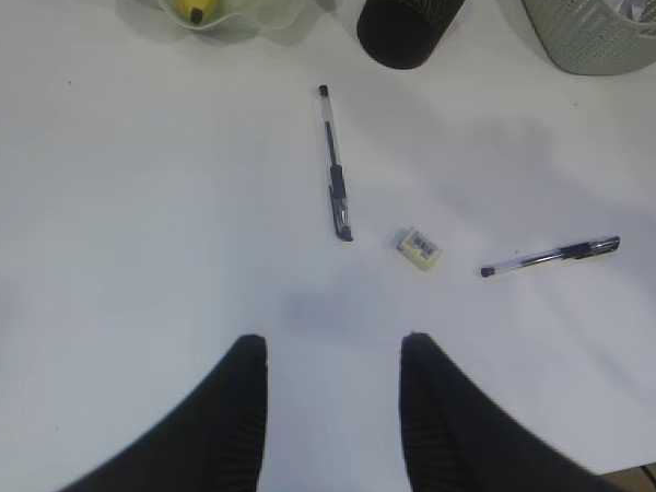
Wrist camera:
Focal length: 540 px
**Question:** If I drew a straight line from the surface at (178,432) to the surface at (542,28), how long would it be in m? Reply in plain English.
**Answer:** ~0.610 m

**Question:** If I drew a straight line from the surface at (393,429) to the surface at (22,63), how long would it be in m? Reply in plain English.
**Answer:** ~0.397 m

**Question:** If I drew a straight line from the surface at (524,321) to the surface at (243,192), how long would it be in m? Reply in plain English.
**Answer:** ~0.257 m

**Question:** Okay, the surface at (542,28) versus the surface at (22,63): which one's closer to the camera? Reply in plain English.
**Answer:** The surface at (22,63) is closer to the camera.

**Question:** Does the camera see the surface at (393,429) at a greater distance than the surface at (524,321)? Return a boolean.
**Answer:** false

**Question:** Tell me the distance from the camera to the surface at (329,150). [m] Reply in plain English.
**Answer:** It's roughly 0.463 m from the lens.

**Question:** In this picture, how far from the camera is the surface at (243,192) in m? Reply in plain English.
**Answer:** It's about 0.430 m away.

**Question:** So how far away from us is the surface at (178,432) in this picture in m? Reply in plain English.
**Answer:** Approximately 0.080 m.

